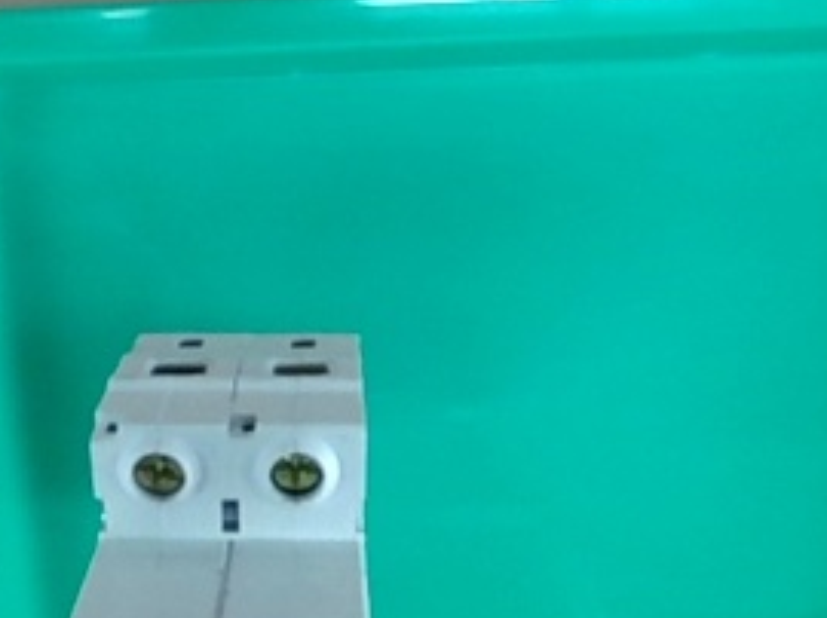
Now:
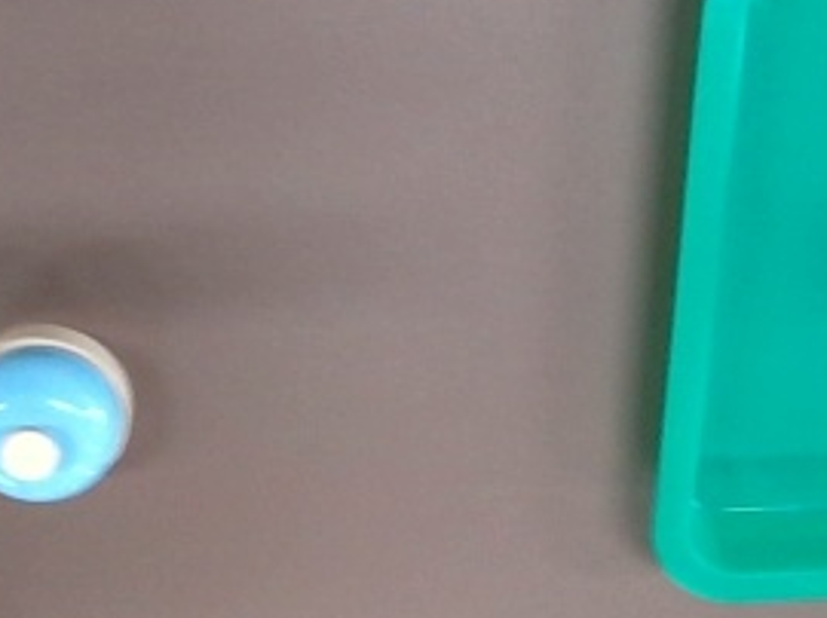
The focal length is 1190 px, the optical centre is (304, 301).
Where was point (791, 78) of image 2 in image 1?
[41, 216]
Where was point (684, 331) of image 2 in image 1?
out of view
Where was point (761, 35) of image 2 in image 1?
out of view
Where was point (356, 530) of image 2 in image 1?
out of view
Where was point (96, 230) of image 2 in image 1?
out of view
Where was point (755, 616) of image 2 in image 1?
out of view
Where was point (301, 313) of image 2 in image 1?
out of view
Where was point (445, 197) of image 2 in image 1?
out of view
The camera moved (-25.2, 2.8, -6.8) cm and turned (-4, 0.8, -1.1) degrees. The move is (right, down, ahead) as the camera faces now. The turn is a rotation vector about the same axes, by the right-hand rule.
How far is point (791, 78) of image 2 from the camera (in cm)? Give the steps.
In image 1: (41, 216)
Lens distortion: small
Without the rotation = (41, 216) rotated by (4, -0.8, 1.1) degrees = (24, 126)
Shift in x = 24 − 791 = -767 px
Pixels from centre = 24 − 304 = -280 px
Depth = (focal length × move right − pixels from centre × move ahead) / shift = (1190 × (-25.2) − (-280) × (-6.8)) / (-767) = (-29988 − 1904) / (-767) = -31892 / (-767) = 41.6 cm
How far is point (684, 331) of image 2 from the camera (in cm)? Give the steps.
In image 1: out of view, so can't triangulate
Depth by eye ≈ 43.1 cm
